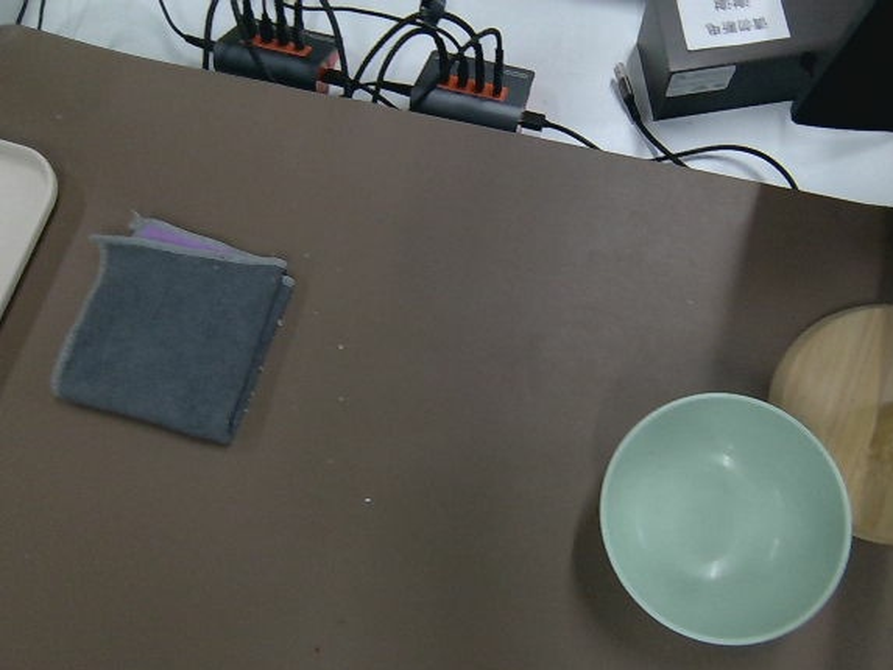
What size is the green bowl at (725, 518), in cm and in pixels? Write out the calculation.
True span ≈ 13.4 cm
Edges: (634, 428), (817, 610)
Span in the image = sqrt((817 - 634)^2 + (610 - 428)^2) = 258 px
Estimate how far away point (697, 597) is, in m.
0.41
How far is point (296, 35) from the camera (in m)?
0.60
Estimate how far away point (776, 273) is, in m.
0.48
